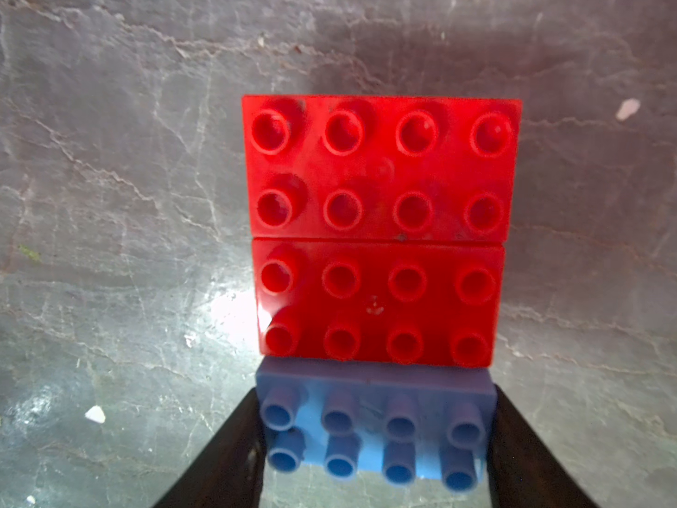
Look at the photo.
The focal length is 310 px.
Q1. The length of the blue brick near <397, 421> is what, in inches?
A1. approx. 2.3 inches

Q2. How wide is the blue brick near <397, 421> where the fingers would close on it, in inches?
A2. approx. 1.2 inches

